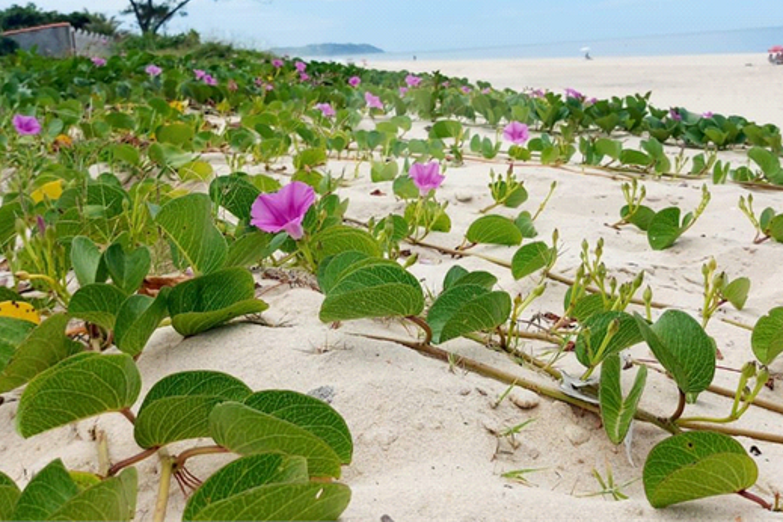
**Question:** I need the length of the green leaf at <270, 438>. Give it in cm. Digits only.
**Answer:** 7.2

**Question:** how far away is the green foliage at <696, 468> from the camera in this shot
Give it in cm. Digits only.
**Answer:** 53.5

